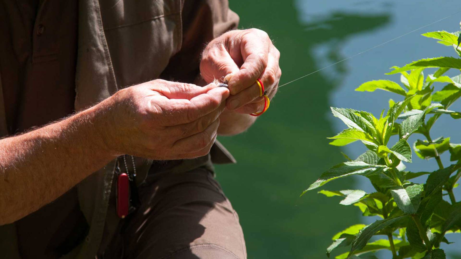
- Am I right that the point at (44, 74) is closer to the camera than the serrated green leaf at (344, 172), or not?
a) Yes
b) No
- b
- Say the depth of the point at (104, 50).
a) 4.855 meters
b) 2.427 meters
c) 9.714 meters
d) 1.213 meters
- d
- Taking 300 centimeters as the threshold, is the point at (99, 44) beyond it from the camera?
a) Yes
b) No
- b
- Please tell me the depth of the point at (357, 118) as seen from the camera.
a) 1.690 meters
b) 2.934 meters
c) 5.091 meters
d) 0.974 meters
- d
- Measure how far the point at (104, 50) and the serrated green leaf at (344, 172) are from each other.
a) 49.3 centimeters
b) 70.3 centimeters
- a
